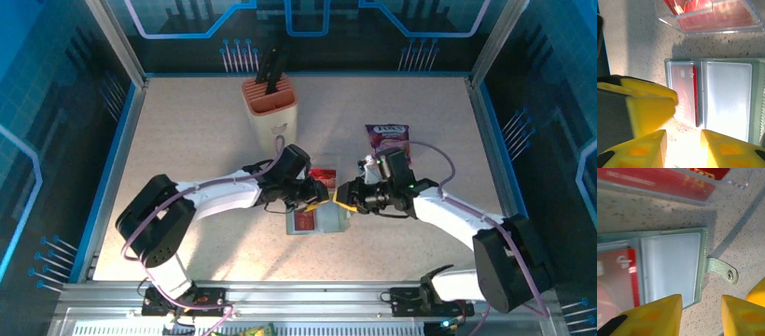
Where do I need to move, side to side and up and down, to be pointing at the red credit card seen at (608, 287)? Answer in a sentence. It needs 6.7 cm left and 0.5 cm up.
Give the depth of the red credit card seen at (608, 287) relative to the camera. Tell me briefly. 9.8 cm, roughly.
